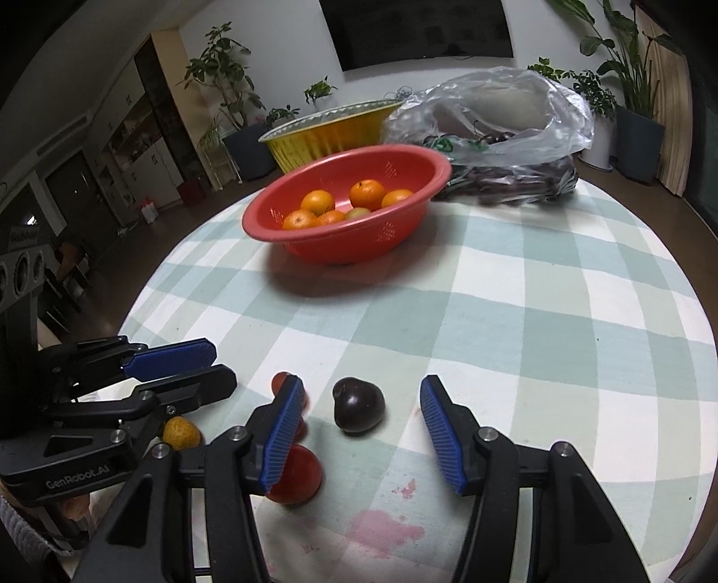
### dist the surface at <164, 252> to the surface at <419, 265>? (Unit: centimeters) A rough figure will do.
242 cm

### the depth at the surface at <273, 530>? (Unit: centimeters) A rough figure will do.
10 cm

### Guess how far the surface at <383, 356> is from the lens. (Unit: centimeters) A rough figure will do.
16 cm

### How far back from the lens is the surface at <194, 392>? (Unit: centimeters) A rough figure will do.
11 cm

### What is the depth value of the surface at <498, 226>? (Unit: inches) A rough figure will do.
9 in

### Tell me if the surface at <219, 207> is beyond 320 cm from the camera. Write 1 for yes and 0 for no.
0

